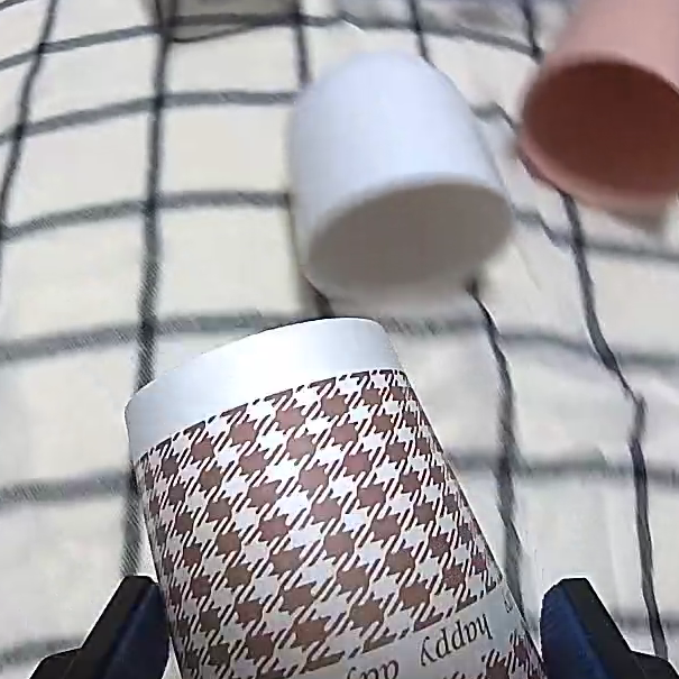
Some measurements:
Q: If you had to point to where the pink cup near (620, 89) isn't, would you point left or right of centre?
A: left
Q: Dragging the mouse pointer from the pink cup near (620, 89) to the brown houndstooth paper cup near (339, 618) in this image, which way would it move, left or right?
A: left
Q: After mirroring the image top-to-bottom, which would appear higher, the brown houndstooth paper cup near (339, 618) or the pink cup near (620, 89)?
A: the brown houndstooth paper cup
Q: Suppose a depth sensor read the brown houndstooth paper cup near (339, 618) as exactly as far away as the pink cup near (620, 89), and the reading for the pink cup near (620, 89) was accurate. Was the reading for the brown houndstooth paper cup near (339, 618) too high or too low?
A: too high
